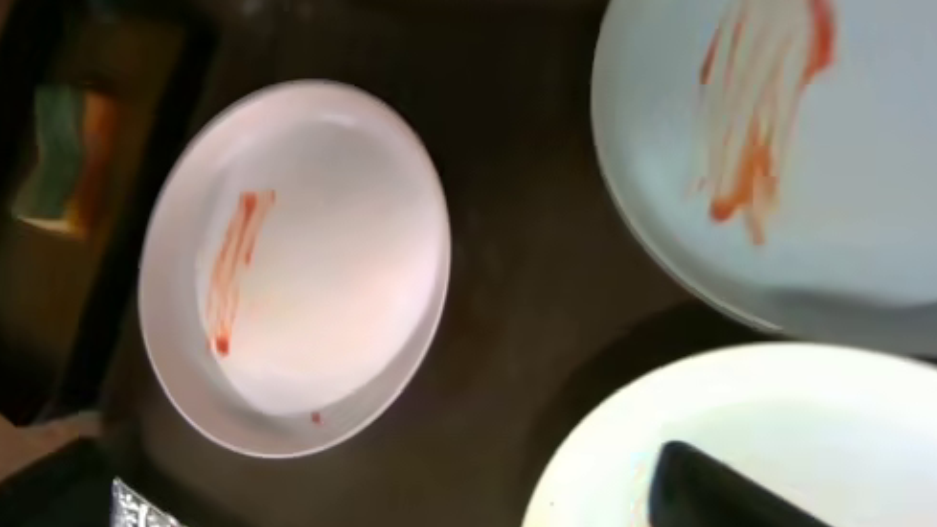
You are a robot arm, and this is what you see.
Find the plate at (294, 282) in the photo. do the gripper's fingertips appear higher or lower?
In the photo, the gripper's fingertips appear lower than the plate at (294, 282).
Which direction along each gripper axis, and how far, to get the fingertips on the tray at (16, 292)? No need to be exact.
In the gripper's frame, the offset from the fingertips to the tray at (16, 292) is 0.26 metres left, 0.14 metres down and 0.31 metres forward.
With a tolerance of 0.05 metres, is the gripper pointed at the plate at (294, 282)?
nope
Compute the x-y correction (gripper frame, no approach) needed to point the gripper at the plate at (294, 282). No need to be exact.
The gripper should go 0.05 metres left and 0.09 metres down.
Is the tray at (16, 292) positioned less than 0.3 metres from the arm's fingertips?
nope
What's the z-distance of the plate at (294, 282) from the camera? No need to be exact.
I'd estimate 0.33 metres.
